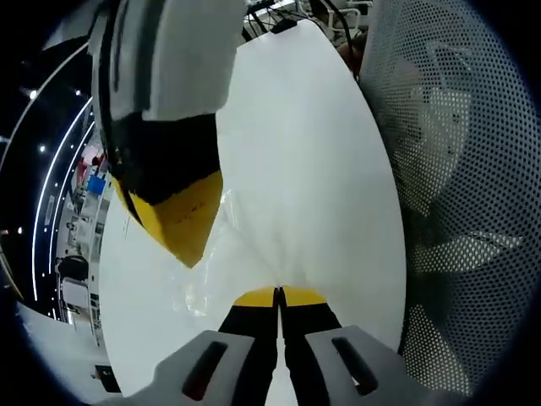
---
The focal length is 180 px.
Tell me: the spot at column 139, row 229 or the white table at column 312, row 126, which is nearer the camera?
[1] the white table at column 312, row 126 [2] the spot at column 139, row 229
[1] the white table at column 312, row 126
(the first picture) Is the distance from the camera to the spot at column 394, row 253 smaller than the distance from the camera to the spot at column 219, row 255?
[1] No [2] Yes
[2] Yes
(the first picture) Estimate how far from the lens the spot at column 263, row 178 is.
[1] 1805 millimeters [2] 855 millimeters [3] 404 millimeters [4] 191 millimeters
[4] 191 millimeters
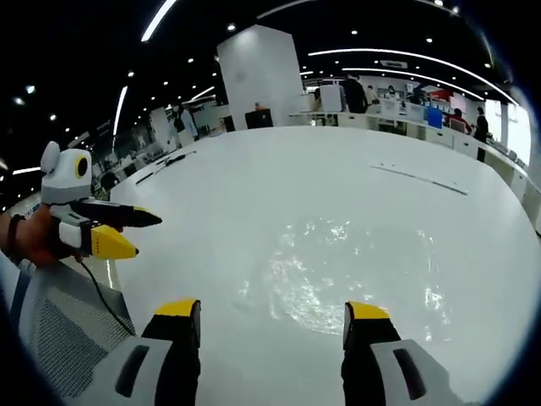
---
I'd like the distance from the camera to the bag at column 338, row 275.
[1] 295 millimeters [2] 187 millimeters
[2] 187 millimeters
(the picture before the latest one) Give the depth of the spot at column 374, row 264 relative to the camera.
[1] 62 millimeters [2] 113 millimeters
[2] 113 millimeters
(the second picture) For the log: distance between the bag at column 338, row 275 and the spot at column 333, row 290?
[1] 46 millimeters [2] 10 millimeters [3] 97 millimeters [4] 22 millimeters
[4] 22 millimeters
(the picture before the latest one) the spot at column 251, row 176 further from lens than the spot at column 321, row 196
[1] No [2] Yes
[2] Yes
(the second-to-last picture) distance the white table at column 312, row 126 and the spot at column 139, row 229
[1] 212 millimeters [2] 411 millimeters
[2] 411 millimeters
